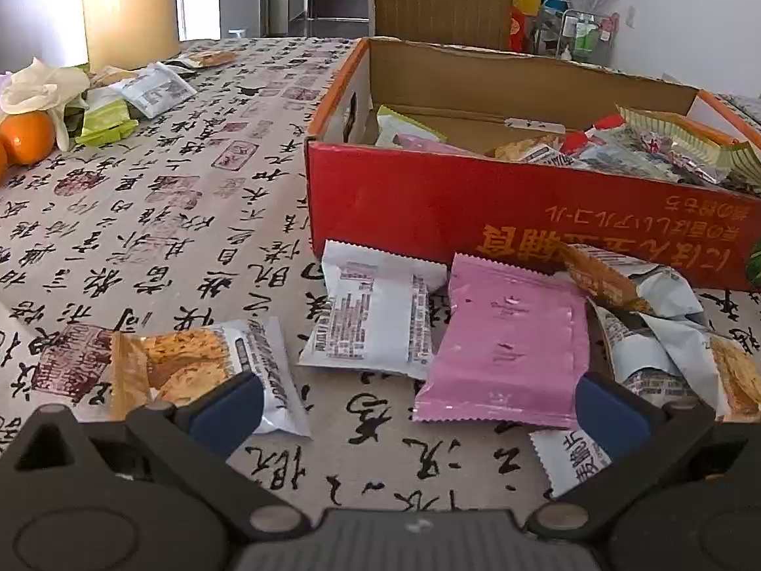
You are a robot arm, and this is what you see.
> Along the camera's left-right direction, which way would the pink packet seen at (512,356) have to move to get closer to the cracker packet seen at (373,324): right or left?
left
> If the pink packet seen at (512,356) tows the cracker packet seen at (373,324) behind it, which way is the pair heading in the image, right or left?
right
